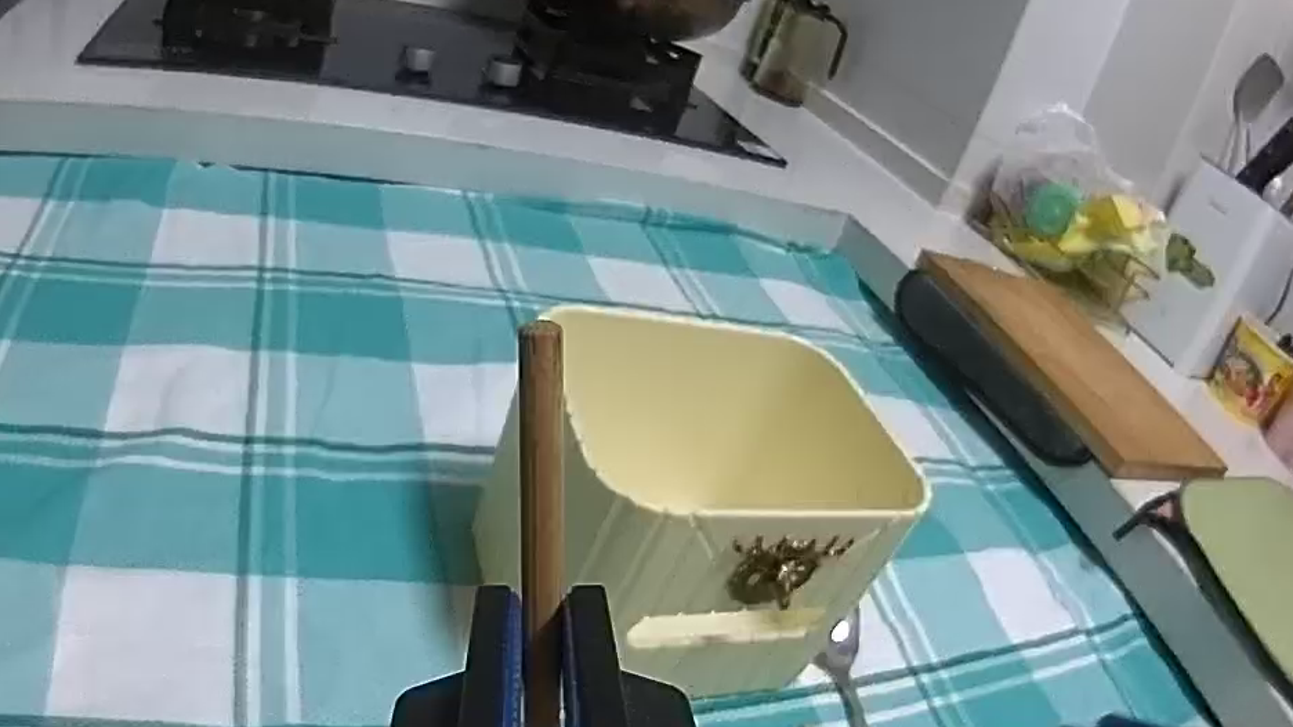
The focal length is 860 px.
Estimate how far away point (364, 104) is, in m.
0.717
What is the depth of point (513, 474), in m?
0.367
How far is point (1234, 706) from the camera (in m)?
0.406
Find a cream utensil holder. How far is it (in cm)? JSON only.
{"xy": [734, 487], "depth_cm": 46.0}
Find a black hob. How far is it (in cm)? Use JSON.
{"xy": [312, 32], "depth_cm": 83.1}
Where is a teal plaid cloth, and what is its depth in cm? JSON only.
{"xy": [105, 525], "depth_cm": 35.7}
